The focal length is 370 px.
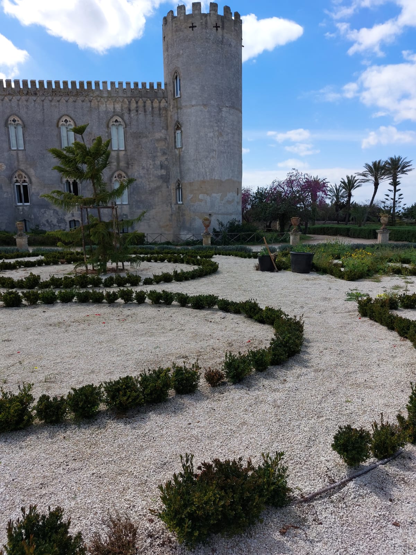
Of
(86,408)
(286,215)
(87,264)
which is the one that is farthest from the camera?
(286,215)

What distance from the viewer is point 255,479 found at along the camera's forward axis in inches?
101

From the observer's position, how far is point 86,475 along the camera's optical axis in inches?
113

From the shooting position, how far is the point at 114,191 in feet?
38.5

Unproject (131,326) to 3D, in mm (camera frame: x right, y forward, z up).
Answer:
(-1362, 6512, -864)

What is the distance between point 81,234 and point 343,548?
11.8 metres

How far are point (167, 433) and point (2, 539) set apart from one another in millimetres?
1455

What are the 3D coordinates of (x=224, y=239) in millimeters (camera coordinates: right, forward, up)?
(1050, 22938, 2371)

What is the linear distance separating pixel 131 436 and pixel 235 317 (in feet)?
12.9

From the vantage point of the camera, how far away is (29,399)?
3.59 metres

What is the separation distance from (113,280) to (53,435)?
655 centimetres

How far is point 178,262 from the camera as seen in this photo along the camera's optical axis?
14266mm

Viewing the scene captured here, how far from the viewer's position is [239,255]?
53.1 feet

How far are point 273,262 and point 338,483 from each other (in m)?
9.51

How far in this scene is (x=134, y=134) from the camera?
25.5 meters

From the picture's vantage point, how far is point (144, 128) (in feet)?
83.8

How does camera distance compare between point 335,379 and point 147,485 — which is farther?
point 335,379

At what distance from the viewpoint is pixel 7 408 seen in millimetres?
3445

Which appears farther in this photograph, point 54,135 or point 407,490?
point 54,135

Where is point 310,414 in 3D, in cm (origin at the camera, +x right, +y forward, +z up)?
(102, 366, -137)

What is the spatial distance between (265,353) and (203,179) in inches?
817

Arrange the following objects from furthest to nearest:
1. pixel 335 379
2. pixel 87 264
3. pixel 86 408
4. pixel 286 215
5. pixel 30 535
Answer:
pixel 286 215
pixel 87 264
pixel 335 379
pixel 86 408
pixel 30 535

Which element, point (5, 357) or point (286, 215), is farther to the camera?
point (286, 215)
